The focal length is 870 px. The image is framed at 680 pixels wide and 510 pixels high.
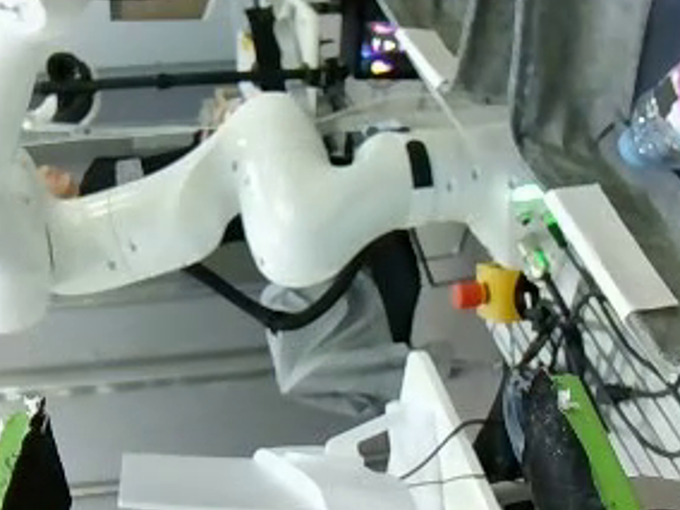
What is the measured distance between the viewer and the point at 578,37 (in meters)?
0.63

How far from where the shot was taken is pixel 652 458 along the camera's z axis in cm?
89.1

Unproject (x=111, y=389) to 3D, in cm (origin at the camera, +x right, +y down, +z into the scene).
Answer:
(-102.9, 61.6, 383.7)

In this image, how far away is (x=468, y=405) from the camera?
4.128ft

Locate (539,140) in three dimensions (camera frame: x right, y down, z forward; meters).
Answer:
(0.156, -0.088, 0.664)

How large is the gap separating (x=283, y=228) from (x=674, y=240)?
1.368ft

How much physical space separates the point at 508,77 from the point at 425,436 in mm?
673

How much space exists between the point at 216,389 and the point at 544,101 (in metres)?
3.51

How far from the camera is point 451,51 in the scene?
0.83 m

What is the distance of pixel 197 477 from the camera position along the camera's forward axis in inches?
44.80

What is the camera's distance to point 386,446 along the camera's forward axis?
135.8cm

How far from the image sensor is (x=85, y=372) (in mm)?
3878

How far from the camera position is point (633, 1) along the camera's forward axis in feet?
1.96

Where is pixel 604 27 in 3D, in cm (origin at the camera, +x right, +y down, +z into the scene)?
(20.0, -16.7, 61.9)

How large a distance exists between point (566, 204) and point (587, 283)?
393mm

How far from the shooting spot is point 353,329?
2.91 metres

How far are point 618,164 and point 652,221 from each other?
0.07 m
